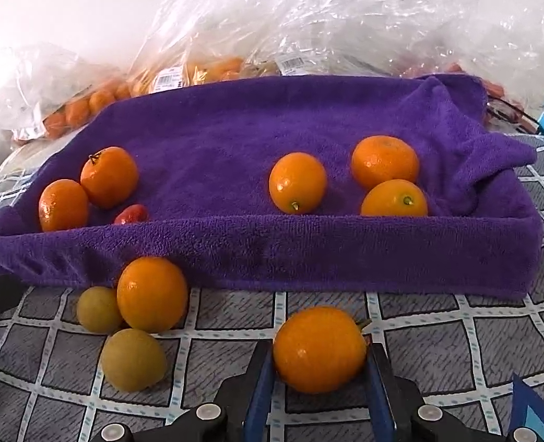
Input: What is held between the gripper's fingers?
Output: An orange citrus fruit
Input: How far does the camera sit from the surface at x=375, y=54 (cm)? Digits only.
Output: 29.7
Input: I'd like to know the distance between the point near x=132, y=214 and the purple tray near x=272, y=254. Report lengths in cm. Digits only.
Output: 8.6
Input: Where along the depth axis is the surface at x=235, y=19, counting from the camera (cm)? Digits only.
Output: 34.7
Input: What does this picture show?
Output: A gripper holds an orange fruit over a grey checked tablecloth, in front of a purple towel-covered tray with more fruit in it and plastic bags behind.
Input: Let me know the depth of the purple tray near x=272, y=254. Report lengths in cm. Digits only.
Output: 13.5
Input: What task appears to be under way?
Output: Moving fruit by gripper
